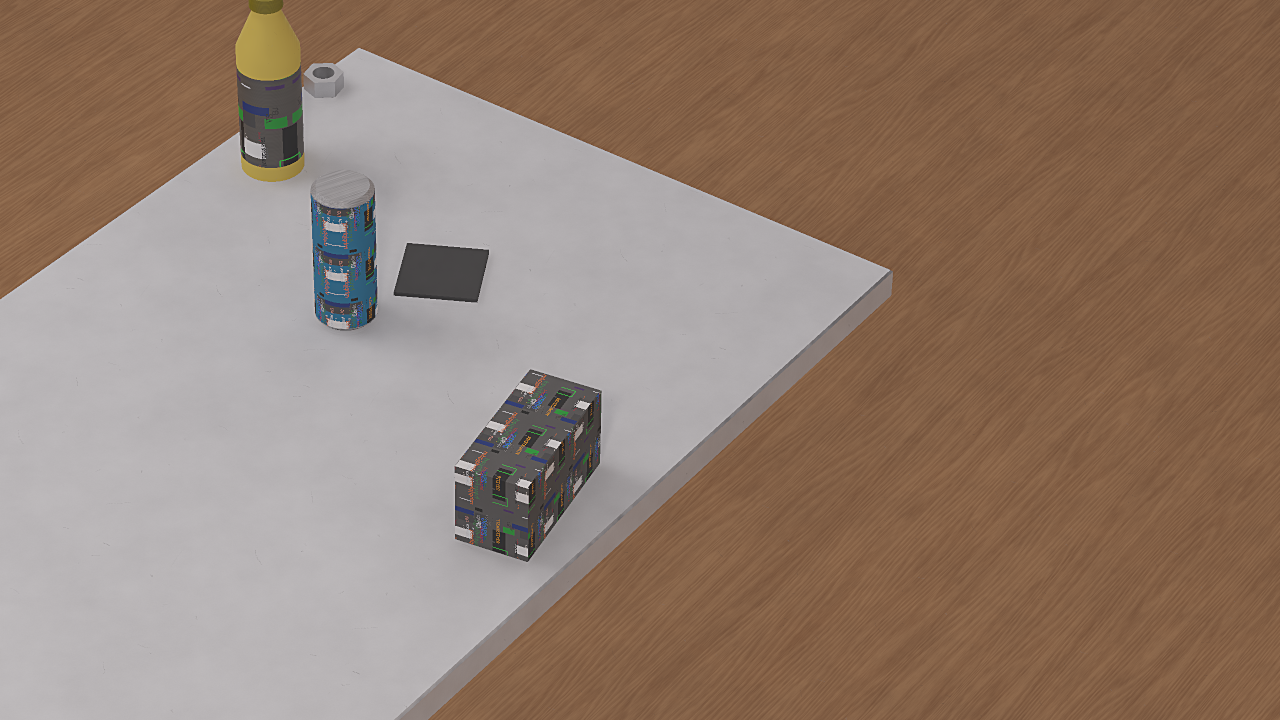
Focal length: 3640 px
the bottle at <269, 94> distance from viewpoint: 3.18 meters
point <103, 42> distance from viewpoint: 4.83 meters
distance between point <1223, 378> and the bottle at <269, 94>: 1.54 meters
